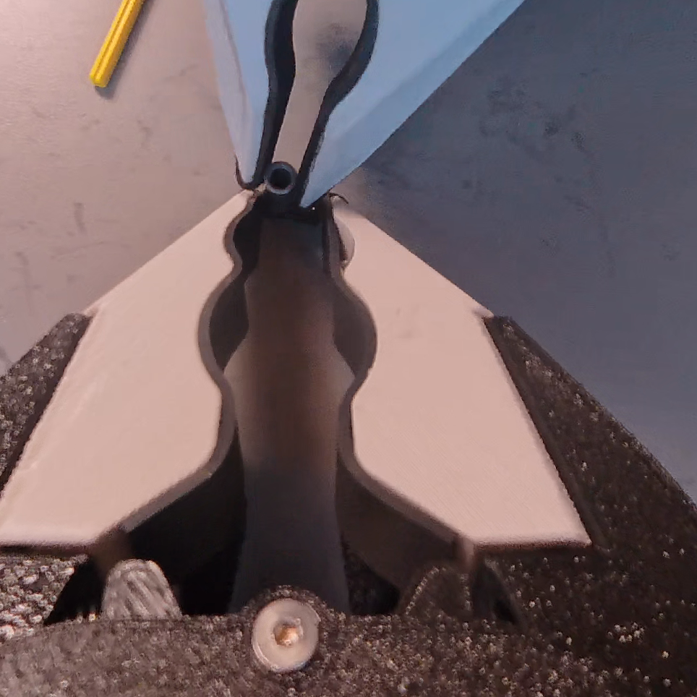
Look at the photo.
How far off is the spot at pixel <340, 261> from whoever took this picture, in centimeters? 12.3 cm
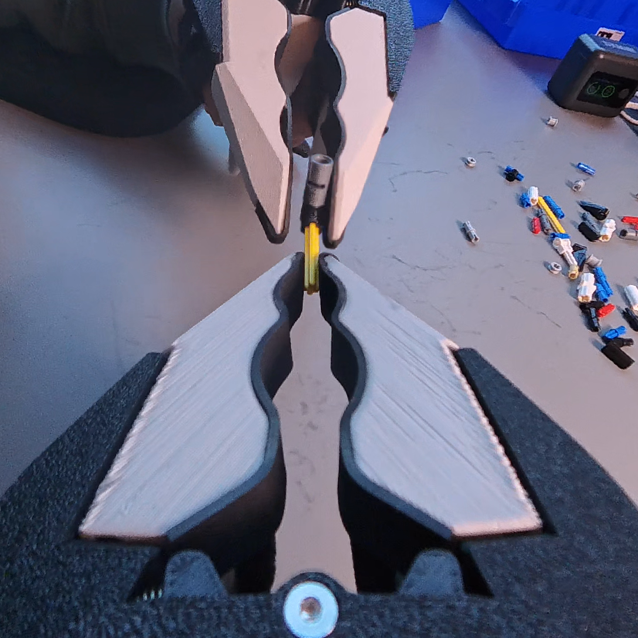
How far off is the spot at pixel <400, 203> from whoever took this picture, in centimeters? 31.6 cm
